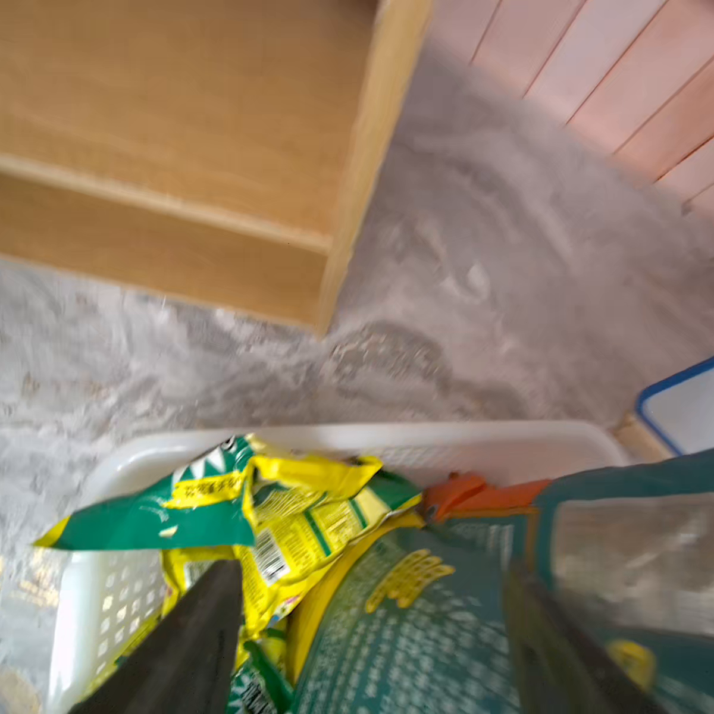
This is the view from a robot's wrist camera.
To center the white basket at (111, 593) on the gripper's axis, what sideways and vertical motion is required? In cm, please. 14.4 cm to the left, 11.9 cm down
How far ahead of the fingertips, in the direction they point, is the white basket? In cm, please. 7.6 cm
